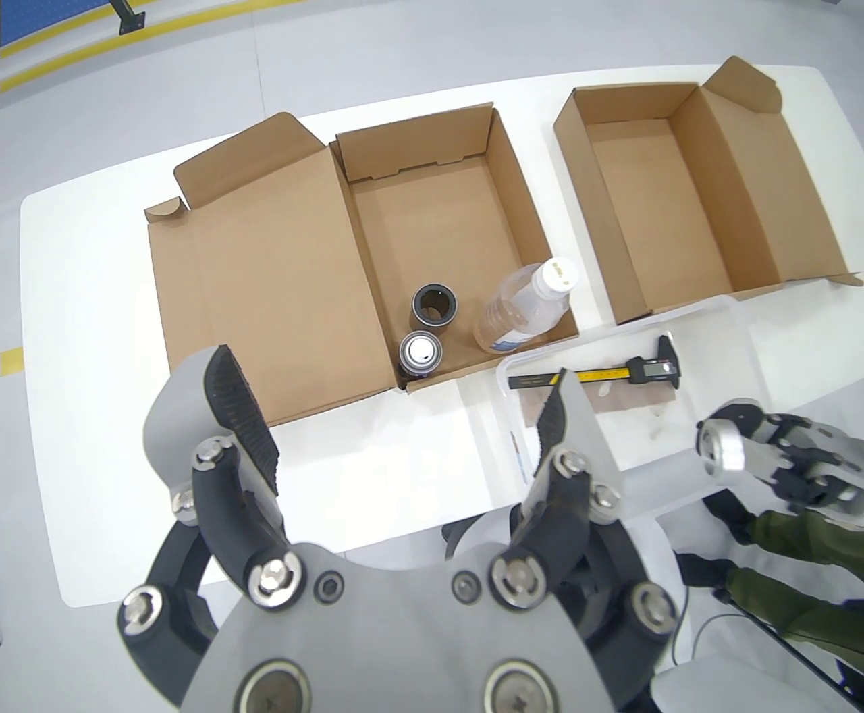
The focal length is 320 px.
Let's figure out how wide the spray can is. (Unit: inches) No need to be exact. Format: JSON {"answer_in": 2}
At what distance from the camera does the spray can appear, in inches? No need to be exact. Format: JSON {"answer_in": 13}
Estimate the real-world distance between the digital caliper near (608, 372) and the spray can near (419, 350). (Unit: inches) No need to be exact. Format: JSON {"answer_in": 11}
